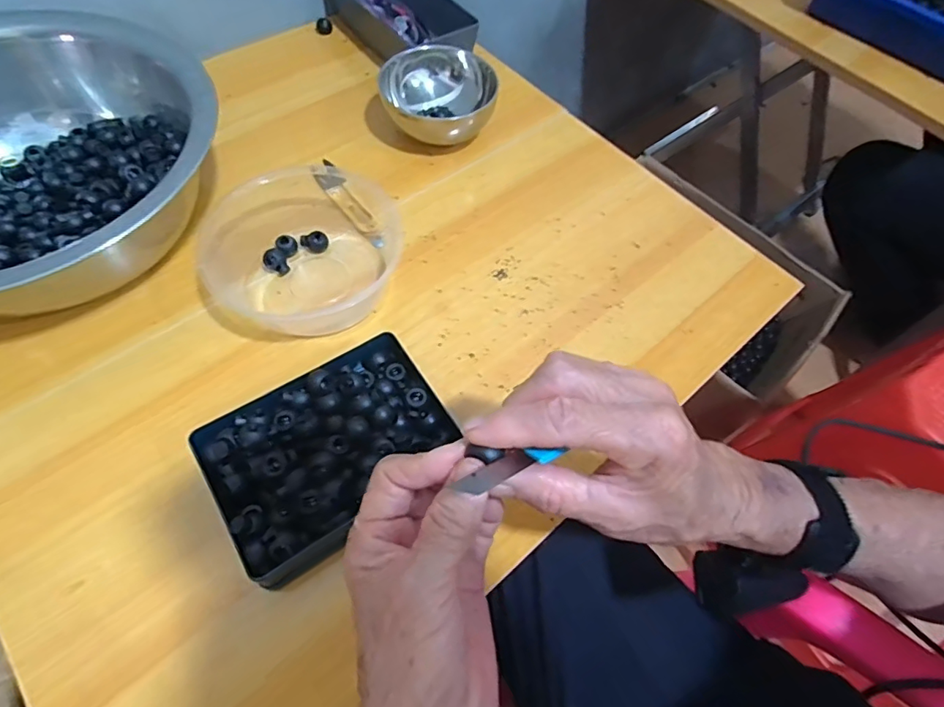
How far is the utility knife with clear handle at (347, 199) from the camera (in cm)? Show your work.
Edge pixels: (316, 165), (384, 245)
Real size ≈ 9.5 cm
Size in the image = sqrt((384 - 316)^2 + (245 - 165)^2) = 105 px
Focal length ≈ 520 px
Depth = focal length * real size / size in the image = 520 * 9.5 / 105 = 47.0 cm
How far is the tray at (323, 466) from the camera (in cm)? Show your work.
Edge pixels: (222, 516), (441, 404)
Real size ≈ 16.1 cm
Size in the image = sqrt((441 - 222)^2 + (516 - 404)^2) = 246 px
Depth = focal length * real size / size in the image = 520 * 16.1 / 246 = 34.0 cm
